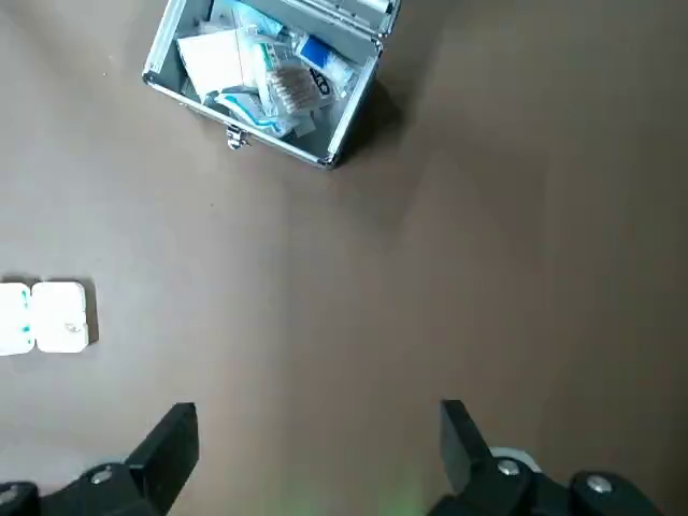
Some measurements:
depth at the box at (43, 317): 63.6 cm
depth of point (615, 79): 60.8 cm
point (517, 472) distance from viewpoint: 9.3 cm
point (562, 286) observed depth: 65.1 cm
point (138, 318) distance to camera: 65.4 cm
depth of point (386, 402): 67.8 cm
